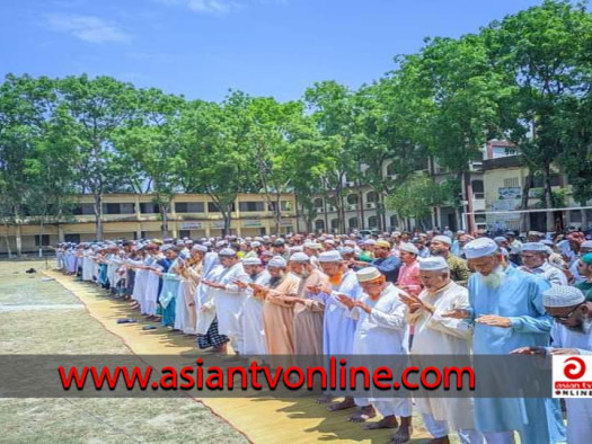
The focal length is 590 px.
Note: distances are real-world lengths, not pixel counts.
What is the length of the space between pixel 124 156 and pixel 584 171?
30785 mm

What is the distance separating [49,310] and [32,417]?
9.46 metres

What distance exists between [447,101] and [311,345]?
64.5 feet

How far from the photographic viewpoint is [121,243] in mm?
21806

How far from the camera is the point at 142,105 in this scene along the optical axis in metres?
43.5

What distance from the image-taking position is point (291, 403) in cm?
619

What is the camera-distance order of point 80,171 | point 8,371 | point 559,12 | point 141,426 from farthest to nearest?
1. point 80,171
2. point 559,12
3. point 8,371
4. point 141,426

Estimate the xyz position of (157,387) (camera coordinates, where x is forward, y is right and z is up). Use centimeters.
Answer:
(729, -170, -203)

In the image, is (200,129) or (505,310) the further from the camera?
(200,129)

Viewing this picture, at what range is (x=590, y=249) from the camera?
664 cm

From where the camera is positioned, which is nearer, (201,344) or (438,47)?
(201,344)

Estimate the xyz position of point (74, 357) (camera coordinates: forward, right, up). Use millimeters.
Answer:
(9141, -3395, -2088)

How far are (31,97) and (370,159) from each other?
26086mm

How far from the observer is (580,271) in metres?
4.72

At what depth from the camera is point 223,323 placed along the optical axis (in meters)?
8.27

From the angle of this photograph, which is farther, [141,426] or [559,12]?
[559,12]

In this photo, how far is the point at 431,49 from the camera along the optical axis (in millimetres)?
24438

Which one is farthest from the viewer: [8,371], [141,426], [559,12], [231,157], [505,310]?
[231,157]

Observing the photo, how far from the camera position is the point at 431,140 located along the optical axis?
2515cm

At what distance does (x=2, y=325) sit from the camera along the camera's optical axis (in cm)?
1296

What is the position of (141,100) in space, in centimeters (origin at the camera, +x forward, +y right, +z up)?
(4371, -1137, 893)

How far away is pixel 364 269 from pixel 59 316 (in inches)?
427

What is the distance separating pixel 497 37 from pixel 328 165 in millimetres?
11063
